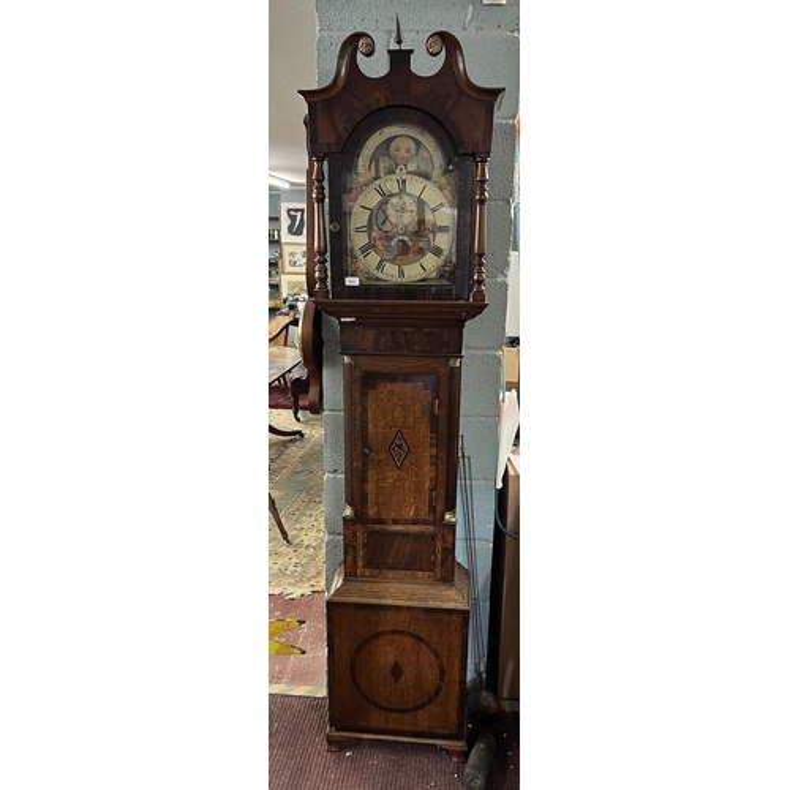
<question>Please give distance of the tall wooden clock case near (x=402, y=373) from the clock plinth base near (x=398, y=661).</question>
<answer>0.95 m</answer>
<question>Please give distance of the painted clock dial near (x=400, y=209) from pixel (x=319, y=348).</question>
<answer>0.67 m</answer>
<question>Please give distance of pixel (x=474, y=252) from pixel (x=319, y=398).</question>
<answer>0.83 m</answer>
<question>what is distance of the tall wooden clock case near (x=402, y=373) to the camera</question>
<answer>3.09 m</answer>
